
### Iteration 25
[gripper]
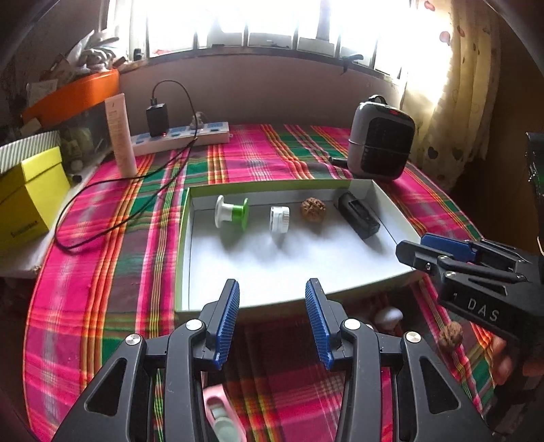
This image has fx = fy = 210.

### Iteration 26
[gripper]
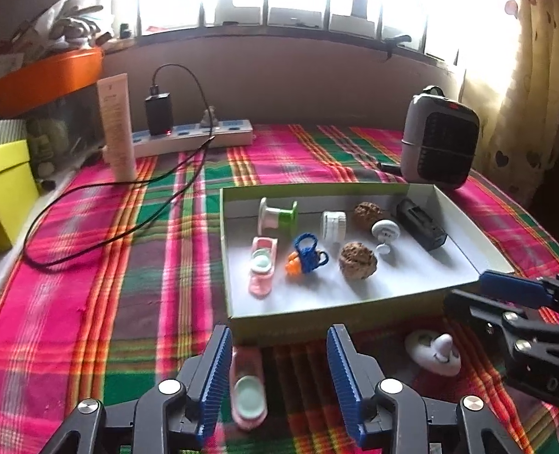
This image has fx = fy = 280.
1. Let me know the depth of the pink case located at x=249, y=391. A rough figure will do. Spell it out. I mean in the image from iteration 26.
One hundred twenty-four millimetres.
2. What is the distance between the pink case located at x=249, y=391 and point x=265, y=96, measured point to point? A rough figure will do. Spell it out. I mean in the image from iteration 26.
Six hundred millimetres.
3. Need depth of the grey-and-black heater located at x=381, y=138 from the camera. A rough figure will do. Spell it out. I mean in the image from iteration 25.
Two hundred seventy-six millimetres.
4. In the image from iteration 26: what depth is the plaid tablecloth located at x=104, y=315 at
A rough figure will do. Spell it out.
One hundred seventy-six millimetres.
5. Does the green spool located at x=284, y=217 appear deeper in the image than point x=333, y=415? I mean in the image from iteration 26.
Yes.
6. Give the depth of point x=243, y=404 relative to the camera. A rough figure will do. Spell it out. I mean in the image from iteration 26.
One hundred eighteen millimetres.
